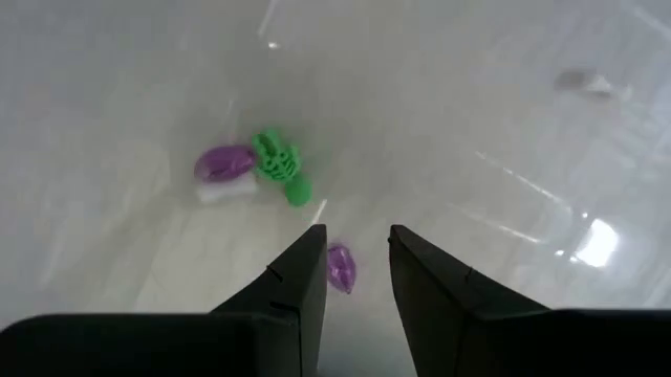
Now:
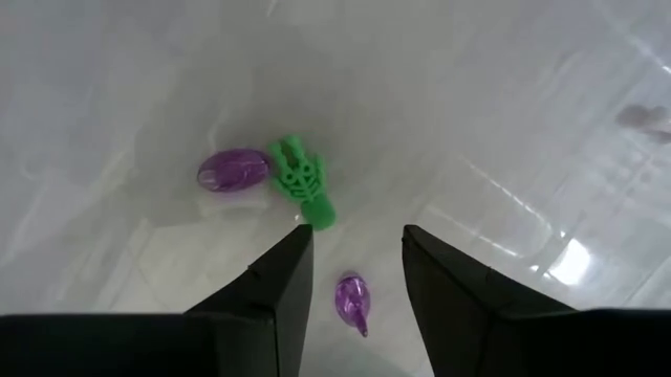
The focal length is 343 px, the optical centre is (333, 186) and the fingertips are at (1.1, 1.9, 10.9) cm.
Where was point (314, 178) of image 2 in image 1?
[289, 162]
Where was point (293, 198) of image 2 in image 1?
[274, 181]
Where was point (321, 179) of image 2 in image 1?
[295, 162]
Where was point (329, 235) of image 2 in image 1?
[312, 211]
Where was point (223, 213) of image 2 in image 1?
[219, 199]
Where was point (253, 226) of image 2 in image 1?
[245, 208]
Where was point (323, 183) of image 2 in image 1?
[298, 165]
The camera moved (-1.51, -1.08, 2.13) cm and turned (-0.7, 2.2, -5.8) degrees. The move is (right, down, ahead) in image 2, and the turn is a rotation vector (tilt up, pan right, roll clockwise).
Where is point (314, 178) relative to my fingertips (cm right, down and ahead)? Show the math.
Match in image 1: (289, 162)
Lens distortion: small
Corrected for the turn = (289, 162) rotated by (0.7, -2.2, 5.8) degrees = (278, 153)
Parallax in x = 278 - 314 = -36 px
Pixels from centre = 278 - 333 = -55 px
Depth = (focal length * move right - pixels from centre * move ahead) / parallax = (343 * (-1.51) - (-55) * 2.13) / (-36) = (-517.93 - (-117.15)) / (-36) = -400.78 / (-36) = 11.1 cm
Right of the camera = (x - centre x) * depth / focal length = (314 - 333) * 11.1 / 343 = -0.6 cm
Down from the camera = (y - centre y) * depth / focal length = (178 - 186) * 11.1 / 343 = -0.3 cm
From the fingertips = (right, down, depth) - fingertips = (-0.6, -0.3, 11.1) - (1.1, 1.9, 10.9) = (-1.7, -2.2, 0.2) cm
Between the fingers? no
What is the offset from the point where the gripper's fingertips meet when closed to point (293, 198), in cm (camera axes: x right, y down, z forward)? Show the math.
Match in image 1: (274, 181)
Lens distortion: small
Corrected for the turn = (274, 181) rotated by (0.7, -2.2, 5.8) degrees = (261, 170)
Parallax in x = 261 - 293 = -32 px
Pixels from centre = 261 - 333 = -72 px
Depth = (focal length * move right - pixels from centre * move ahead) / parallax = (343 * (-1.51) - (-72) * 2.13) / (-32) = (-517.93 - (-153.36)) / (-32) = -364.57 / (-32) = 11.4 cm
Right of the camera = (x - centre x) * depth / focal length = (293 - 333) * 11.4 / 343 = -1.3 cm
Down from the camera = (y - centre y) * depth / focal length = (198 - 186) * 11.4 / 343 = 0.4 cm
From the fingertips = (right, down, depth) - fingertips = (-1.3, 0.4, 11.4) - (1.1, 1.9, 10.9) = (-2.4, -1.5, 0.5) cm
Between the fingers? maybe
